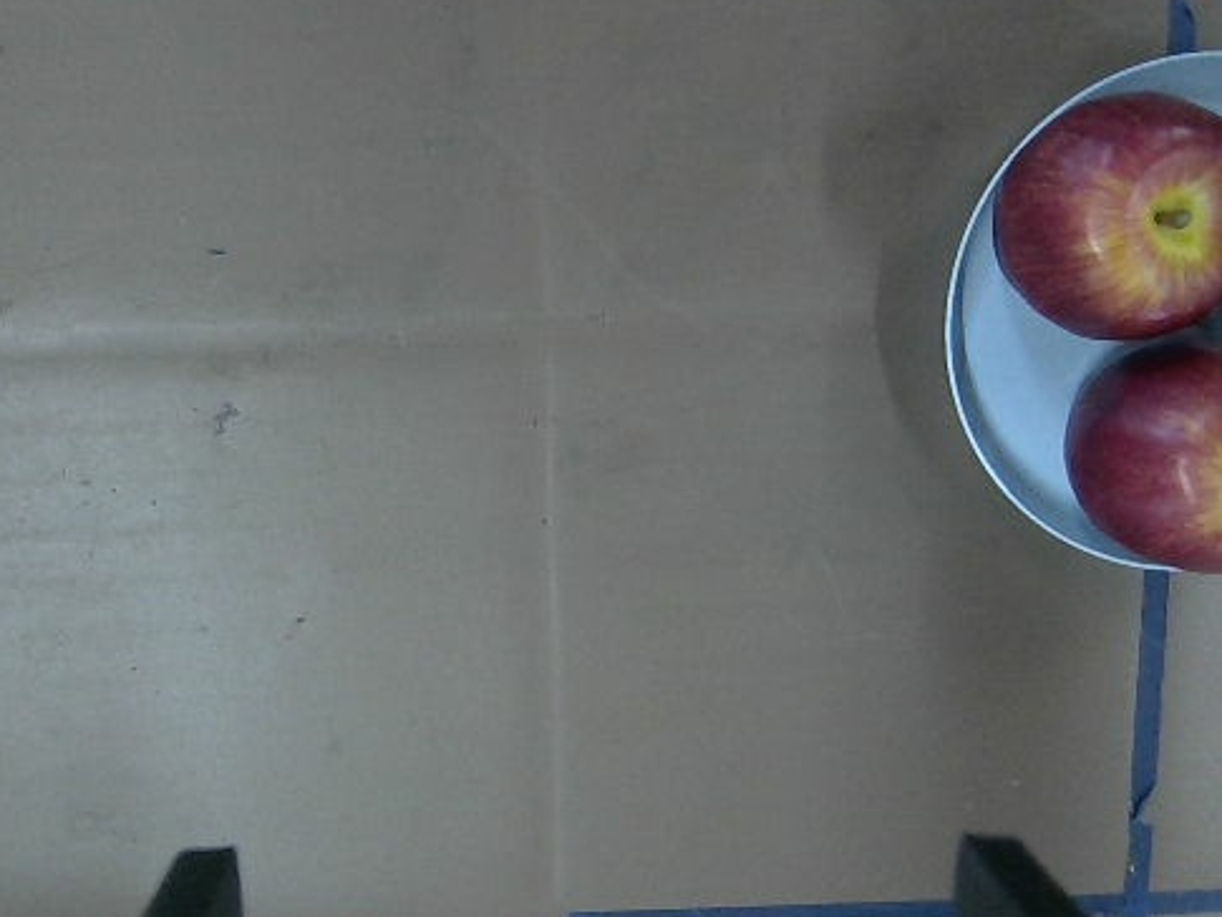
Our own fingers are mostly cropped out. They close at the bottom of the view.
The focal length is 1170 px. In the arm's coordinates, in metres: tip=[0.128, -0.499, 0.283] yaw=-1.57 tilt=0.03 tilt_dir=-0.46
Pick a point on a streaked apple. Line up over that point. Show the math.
Streaked apple: pixel (1130, 215)
Going straight down, the gripper lands at: (534, 546)
Offset right in the image ≈ 0.179 m
Offset up in the image ≈ 0.110 m
Image right, in the arm's axes = (cos(yaw), sin(yaw)) = (cos(-1.57), sin(-1.57)) = (0.001, -1.000)
Image up, in the arm's axes = (-sin(yaw), cos(yaw)) = (1.000, 0.001)
Move = offset right × image right + offset up × image up = 0.179 × (0.001, -1.000) + 0.110 × (1.000, 0.001) = (0.110, -0.179) m
New position = tip + move = (0.128, -0.499) + (0.110, -0.179) = (0.238, -0.678) m
Distance to move = √(0.110² + (-0.179)²) = 0.210 m
Already lined up (within 0.02 m)? 0.210 ≥ 0.02, so no
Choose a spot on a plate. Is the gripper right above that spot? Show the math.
Plate: pixel (1016, 371)
Going straight down, the gripper lands at: (534, 546)
Offset right in the image ≈ 0.173 m
Offset up in the image ≈ 0.062 m
Image right, in the arm's axes = (cos(yaw), sin(yaw)) = (cos(-1.57), sin(-1.57)) = (0.001, -1.000)
Image up, in the arm's axes = (-sin(yaw), cos(yaw)) = (1.000, 0.001)
Move = offset right × image right + offset up × image up = 0.173 × (0.001, -1.000) + 0.062 × (1.000, 0.001) = (0.062, -0.173) m
New position = tip + move = (0.128, -0.499) + (0.062, -0.173) = (0.190, -0.672) m
Distance to move = √(0.062² + (-0.173)²) = 0.184 m
Lined up (within 0.02 m)? 0.184 ≥ 0.02, so no
